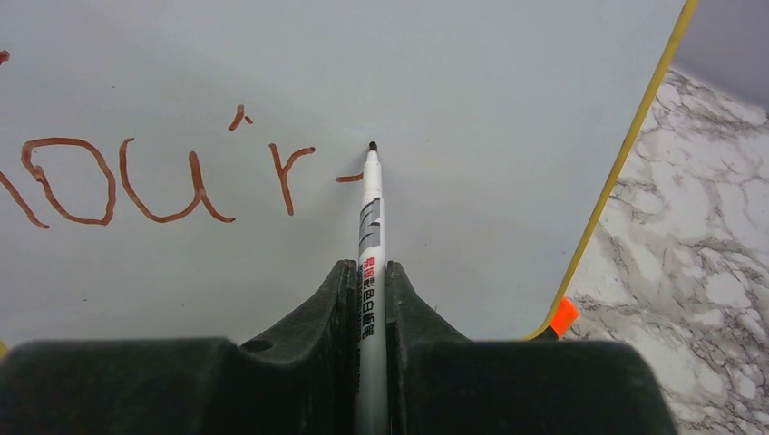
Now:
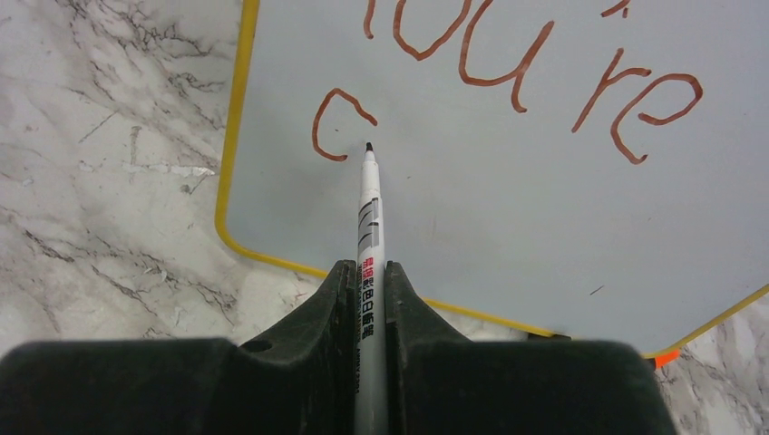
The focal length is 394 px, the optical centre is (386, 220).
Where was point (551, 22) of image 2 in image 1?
[192, 152]
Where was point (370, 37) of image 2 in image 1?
[49, 227]
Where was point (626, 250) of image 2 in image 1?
[430, 273]
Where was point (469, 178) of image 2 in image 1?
[236, 284]
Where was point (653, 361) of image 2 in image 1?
[550, 328]
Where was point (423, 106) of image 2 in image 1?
[144, 252]
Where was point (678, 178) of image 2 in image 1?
[421, 205]
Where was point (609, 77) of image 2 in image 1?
[283, 165]
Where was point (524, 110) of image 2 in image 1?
[233, 218]
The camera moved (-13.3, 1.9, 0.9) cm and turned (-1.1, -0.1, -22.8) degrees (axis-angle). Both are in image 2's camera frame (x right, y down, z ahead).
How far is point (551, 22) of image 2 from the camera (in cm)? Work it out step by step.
Same point in image 1: (192, 152)
Lens distortion: small
With the camera's turn undone = (192, 152) rotated by (1.1, 0.1, 22.8) degrees = (235, 74)
Disparity in x = 235 - 551 = -316 px
Pixels from centre = 235 - 386 = -151 px
Depth = (focal length * move right - pixels from centre * move ahead) / disparity = (394 * (-13.3) - (-151) * 0.9) / (-316) = (-5240.2 - (-135.9)) / (-316) = -5104.3 / (-316) = 16.2 cm
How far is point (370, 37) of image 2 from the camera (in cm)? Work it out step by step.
Same point in image 1: (49, 227)
Lens distortion: small
With the camera's turn undone = (49, 227) rotated by (1.1, 0.1, 22.8) degrees = (74, 88)
Disparity in x = 74 - 370 = -296 px
Pixels from centre = 74 - 386 = -312 px
Depth = (focal length * move right - pixels from centre * move ahead) / disparity = (394 * (-13.3) - (-312) * 0.9) / (-296) = (-5240.2 - (-280.8)) / (-296) = -4959.4 / (-296) = 16.8 cm
